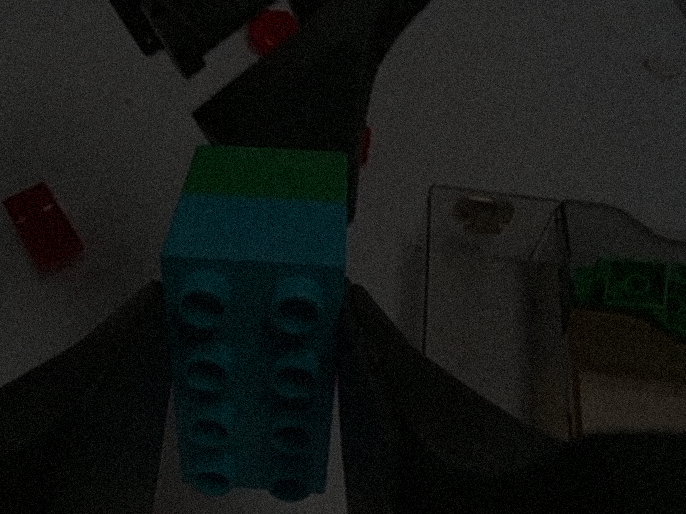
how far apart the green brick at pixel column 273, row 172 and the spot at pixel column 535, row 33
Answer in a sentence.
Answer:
Measured point to point, the green brick at pixel column 273, row 172 and the spot at pixel column 535, row 33 are 566 millimeters apart.
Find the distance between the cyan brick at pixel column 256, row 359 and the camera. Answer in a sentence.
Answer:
Looking through the camera, the cyan brick at pixel column 256, row 359 is about 142 millimeters away.
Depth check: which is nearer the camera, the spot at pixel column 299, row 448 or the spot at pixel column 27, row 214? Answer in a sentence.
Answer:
Of the spot at pixel column 299, row 448 and the spot at pixel column 27, row 214, the lower depth value goes to the spot at pixel column 299, row 448.
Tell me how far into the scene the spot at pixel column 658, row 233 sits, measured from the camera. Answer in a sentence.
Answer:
The spot at pixel column 658, row 233 appears at a camera distance of 475 millimeters.
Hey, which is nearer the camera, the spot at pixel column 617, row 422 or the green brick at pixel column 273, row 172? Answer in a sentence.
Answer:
Comparing how far the spot at pixel column 617, row 422 and the green brick at pixel column 273, row 172 are from the camera, the nearer is the green brick at pixel column 273, row 172.
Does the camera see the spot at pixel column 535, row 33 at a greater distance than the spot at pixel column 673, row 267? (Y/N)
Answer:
Y
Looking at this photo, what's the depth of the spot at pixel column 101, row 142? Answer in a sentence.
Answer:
Relative to the camera, the spot at pixel column 101, row 142 sits at a depth of 544 millimeters.
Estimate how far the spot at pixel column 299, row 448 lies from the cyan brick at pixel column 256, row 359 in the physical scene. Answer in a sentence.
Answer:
The spot at pixel column 299, row 448 lies at a distance from the cyan brick at pixel column 256, row 359 of about 25 millimeters.
